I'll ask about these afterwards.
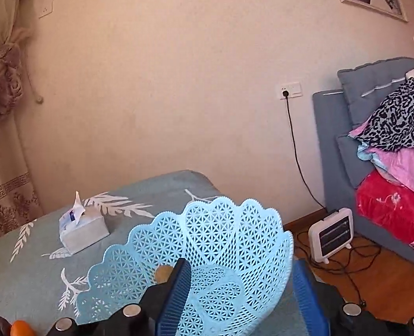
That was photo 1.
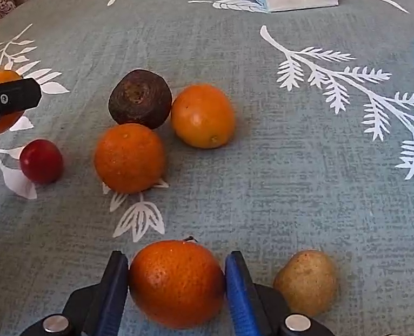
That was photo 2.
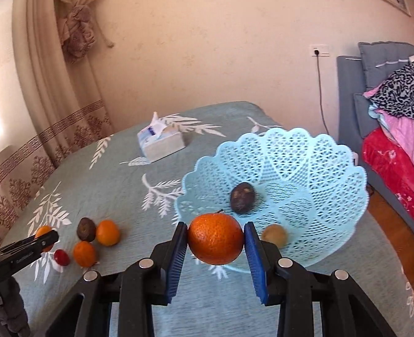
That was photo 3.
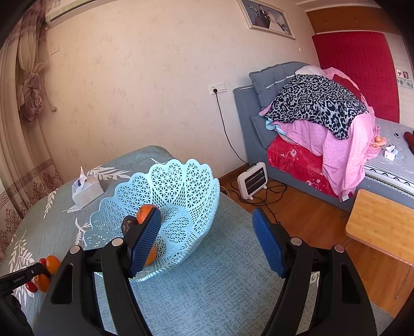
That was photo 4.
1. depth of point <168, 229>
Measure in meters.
0.214
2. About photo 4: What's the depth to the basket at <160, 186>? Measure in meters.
0.281
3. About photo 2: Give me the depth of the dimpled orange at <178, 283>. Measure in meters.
0.105
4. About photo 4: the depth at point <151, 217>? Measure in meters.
0.096
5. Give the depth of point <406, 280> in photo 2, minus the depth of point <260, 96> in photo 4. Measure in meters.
-1.207
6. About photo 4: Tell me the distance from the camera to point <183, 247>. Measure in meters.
0.180
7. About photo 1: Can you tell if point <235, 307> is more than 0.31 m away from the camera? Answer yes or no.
No
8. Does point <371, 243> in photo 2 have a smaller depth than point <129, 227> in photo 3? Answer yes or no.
Yes
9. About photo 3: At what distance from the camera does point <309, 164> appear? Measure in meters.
0.238
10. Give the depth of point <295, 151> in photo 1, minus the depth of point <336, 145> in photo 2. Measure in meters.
1.246
